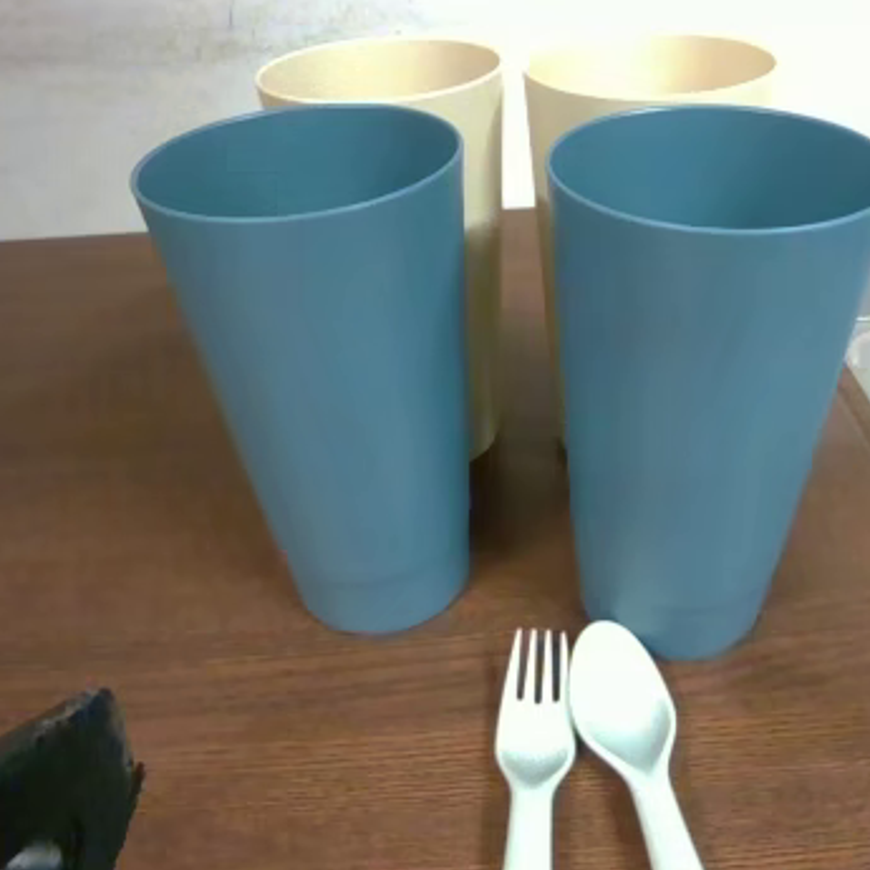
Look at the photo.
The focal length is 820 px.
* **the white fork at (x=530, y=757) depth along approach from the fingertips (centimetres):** 11.6
